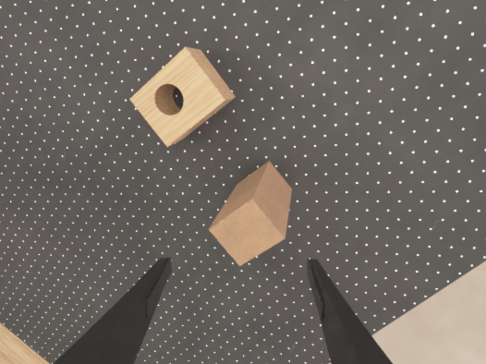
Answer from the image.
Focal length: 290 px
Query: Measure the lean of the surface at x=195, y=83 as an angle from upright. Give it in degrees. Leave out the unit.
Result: 90
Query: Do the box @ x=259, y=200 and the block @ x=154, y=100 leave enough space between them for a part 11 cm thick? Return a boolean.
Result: false
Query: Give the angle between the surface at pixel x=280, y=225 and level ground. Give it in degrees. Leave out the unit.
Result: 89
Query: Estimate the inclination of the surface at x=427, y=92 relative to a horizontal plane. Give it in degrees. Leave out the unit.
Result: 0
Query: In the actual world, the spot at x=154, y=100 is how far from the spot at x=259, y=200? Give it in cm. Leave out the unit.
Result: 11
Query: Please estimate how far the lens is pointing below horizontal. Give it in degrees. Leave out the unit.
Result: 66
